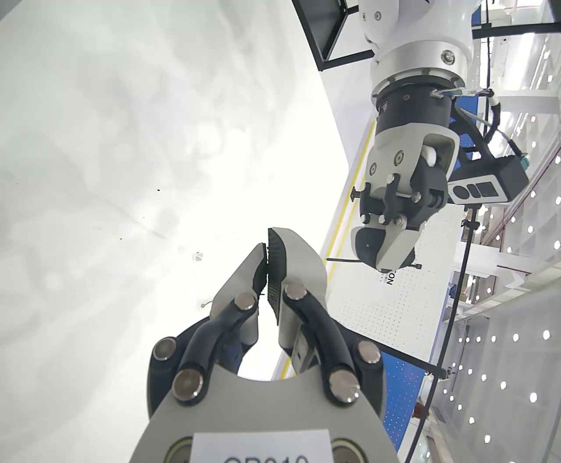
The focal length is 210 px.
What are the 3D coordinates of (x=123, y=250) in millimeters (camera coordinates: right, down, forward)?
(-146, 17, 207)

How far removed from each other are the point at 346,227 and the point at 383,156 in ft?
5.814

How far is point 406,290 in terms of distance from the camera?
1.593 m

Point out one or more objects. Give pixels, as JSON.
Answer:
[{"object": "tie", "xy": [346, 261]}]

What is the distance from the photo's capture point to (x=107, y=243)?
0.639 feet

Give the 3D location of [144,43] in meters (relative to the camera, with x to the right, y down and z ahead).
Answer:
(-0.113, -0.168, 0.174)

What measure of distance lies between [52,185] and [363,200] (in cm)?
26.1

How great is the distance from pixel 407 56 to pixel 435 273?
1832 millimetres

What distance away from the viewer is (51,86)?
0.139m

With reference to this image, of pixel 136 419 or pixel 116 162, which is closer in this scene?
pixel 116 162

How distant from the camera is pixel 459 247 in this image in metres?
1.588

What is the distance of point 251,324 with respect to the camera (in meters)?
0.083

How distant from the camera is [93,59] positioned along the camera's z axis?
0.153m

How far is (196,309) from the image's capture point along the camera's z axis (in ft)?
0.970

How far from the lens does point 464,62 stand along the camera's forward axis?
0.148 meters

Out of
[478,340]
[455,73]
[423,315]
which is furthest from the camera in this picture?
[478,340]

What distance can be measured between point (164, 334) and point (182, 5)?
35.9cm
